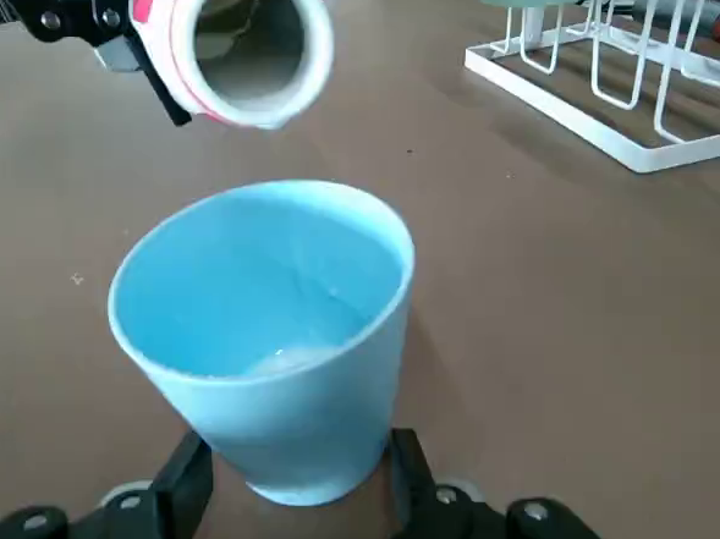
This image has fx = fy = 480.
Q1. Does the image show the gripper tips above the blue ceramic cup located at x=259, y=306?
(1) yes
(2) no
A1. (2) no

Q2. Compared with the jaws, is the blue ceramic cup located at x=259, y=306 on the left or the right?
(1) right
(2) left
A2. (2) left

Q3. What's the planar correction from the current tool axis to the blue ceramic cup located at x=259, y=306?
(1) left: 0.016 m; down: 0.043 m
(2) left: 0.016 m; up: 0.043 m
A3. (2) left: 0.016 m; up: 0.043 m

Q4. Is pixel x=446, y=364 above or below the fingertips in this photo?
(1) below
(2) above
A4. (2) above

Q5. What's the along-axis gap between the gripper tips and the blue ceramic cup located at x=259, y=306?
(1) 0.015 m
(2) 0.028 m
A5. (1) 0.015 m

